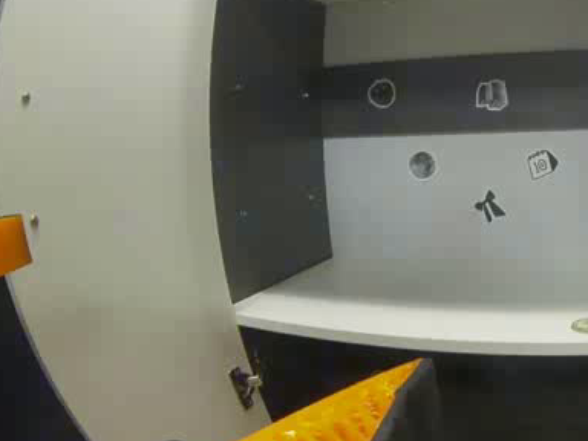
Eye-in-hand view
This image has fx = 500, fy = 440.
Q: Which one is deeper in the image, the spot at (231,239) or the spot at (457,348)?
(A) the spot at (231,239)
(B) the spot at (457,348)
A: (A) the spot at (231,239)
Q: please estimate depth for the spot at (525,176)
(A) 119.9 cm
(B) 59.5 cm
A: (B) 59.5 cm
Q: Where along the depth axis is the spot at (342,307), counting from the camera?
(A) 106.3 cm
(B) 52.7 cm
A: (B) 52.7 cm
Q: Work out how far the spot at (525,176) is from the spot at (552,231).
(A) 9.5 cm
(B) 32.7 cm
(C) 17.6 cm
(D) 60.6 cm
A: (A) 9.5 cm
Q: How far does the spot at (552,231) lie from the point of view of this shot?
(A) 37.5 cm
(B) 93.2 cm
(C) 147.0 cm
(D) 59.1 cm
A: (D) 59.1 cm
Q: Given the spot at (408,198) and the spot at (438,290), return the one closer to the camera.
(A) the spot at (408,198)
(B) the spot at (438,290)
A: (B) the spot at (438,290)
Q: how far between the spot at (438,290) and the spot at (408,198)
(A) 9.0 cm
(B) 92.3 cm
(C) 42.5 cm
(D) 19.6 cm
A: (D) 19.6 cm
